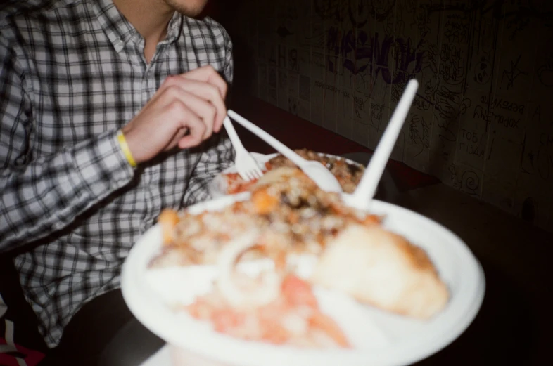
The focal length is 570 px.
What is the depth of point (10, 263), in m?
0.770
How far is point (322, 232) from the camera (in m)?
0.424
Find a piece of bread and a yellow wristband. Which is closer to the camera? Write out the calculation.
Piece of bread: at (382, 272), depth: about 37.5 cm
Yellow wristband: at (126, 149), depth: about 60.8 cm
Comparison: 37.5 < 60.8
Closer: piece of bread
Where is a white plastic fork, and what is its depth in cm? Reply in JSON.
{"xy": [382, 152], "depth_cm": 46.2}
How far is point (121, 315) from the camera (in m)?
0.648
